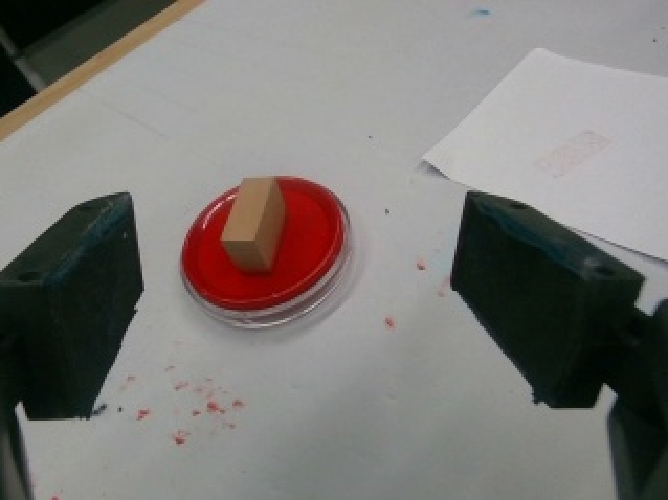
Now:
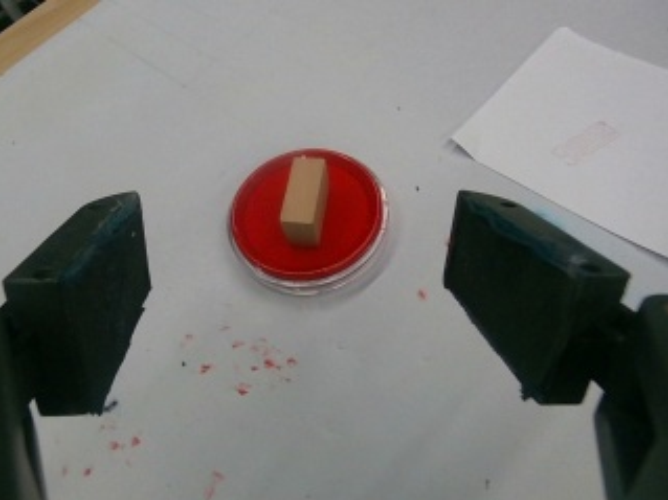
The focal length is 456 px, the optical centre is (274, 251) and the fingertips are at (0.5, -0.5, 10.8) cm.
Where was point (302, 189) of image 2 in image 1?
[248, 206]
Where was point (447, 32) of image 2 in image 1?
[420, 64]
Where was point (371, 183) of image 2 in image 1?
[331, 204]
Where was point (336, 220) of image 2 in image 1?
[291, 244]
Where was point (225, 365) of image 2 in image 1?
[164, 409]
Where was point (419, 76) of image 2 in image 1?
[391, 105]
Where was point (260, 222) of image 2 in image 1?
[212, 252]
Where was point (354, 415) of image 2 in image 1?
[306, 468]
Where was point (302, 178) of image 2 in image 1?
[249, 196]
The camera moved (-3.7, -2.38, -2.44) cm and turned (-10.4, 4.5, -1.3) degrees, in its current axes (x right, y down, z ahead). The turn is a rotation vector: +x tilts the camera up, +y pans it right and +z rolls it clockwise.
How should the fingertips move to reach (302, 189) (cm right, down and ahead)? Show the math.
Match in image 1: (248, 206)
Lens distortion: small
With the camera's turn undone = (248, 206) rotated by (10.4, -4.5, 1.3) degrees = (212, 118)
Disparity in x = 212 - 302 = -90 px
Pixels from centre = 212 - 274 = -62 px
Depth = (focal length * move right - pixels from centre * move ahead) / disparity = (456 * (-3.7) - (-62) * (-2.44)) / (-90) = (-1687.2 - 151.28) / (-90) = -1838.48 / (-90) = 20.4 cm
Right of the camera = (x - centre x) * depth / focal length = (302 - 274) * 20.4 / 456 = 1.3 cm
Down from the camera = (y - centre y) * depth / focal length = (189 - 251) * 20.4 / 456 = -2.8 cm
From the fingertips = (right, down, depth) - fingertips = (1.3, -2.8, 20.4) - (0.5, -0.5, 10.8) = (0.8, -2.3, 9.6) cm
Between the fingers? no
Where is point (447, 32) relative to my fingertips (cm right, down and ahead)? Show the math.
Match in image 1: (420, 64)
Lens distortion: small
With the camera's turn undone = (420, 64) rotated by (10.4, -4.5, 1.3) degrees = (399, -32)
Disparity in y = -32 - 32 = -64 px
Pixels from centre = -32 - 251 = -283 px
Depth = (focal length * move down - pixels from centre * move ahead) / disparity = (456 * (-2.38) - (-283) * (-2.44)) / (-64) = (-1085.28 - 690.52) / (-64) = -1775.8 / (-64) = 27.7 cm
Right of the camera ~ 10.6 cm
Down from the camera ~ -13.5 cm
From the fingertips = (right, down, depth) - fingertips = (10.6, -13.5, 27.7) - (0.5, -0.5, 10.8) = (10.1, -13.0, 16.9) cm
Between the fingers? no
